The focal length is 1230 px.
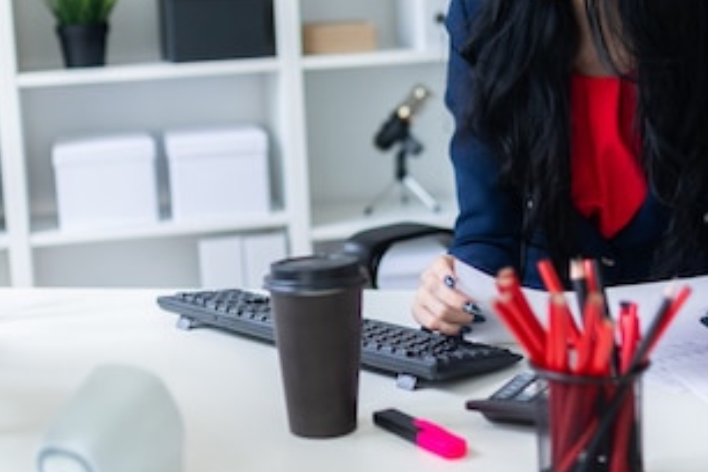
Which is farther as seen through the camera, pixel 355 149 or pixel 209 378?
pixel 355 149

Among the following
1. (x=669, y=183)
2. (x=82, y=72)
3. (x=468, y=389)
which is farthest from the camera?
(x=82, y=72)

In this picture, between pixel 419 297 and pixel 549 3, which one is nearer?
pixel 419 297

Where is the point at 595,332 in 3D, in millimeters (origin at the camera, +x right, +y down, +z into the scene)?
(169, 67, 865)

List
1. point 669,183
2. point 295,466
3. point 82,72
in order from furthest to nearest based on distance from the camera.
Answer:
point 82,72
point 669,183
point 295,466

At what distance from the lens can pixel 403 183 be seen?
10.00 ft

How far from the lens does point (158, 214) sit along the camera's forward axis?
108 inches

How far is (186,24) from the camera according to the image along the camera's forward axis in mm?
2651

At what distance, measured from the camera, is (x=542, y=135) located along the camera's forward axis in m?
1.57

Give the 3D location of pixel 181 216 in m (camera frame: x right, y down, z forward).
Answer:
(-0.38, -0.04, 2.73)

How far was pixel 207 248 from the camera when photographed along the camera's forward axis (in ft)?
9.02

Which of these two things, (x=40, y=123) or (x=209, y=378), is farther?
(x=40, y=123)

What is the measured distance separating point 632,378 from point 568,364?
1.8 inches

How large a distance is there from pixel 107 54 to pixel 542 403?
2.20 m

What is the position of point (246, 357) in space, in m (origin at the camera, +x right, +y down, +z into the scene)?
(-0.11, 0.12, 1.28)

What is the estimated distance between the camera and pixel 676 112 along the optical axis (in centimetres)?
152

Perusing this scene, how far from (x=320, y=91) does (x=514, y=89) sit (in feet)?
4.94

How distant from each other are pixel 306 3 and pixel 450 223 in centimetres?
68

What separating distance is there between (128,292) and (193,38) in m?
1.19

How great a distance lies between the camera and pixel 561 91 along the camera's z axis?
158 cm

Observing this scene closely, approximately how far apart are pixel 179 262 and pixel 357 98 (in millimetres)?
606

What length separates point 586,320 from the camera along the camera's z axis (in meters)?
0.87

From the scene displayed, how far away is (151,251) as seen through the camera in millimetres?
3031
